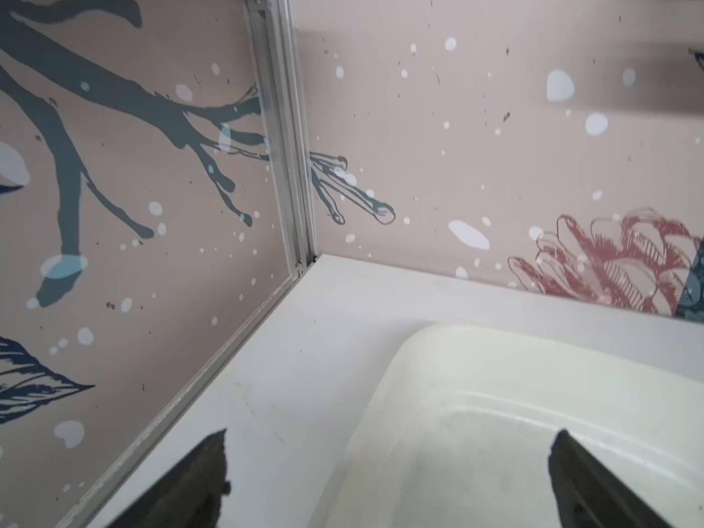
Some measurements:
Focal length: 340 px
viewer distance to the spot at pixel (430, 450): 27 centimetres
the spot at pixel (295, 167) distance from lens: 51 centimetres
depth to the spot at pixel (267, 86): 45 centimetres
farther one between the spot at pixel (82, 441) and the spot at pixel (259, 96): the spot at pixel (259, 96)
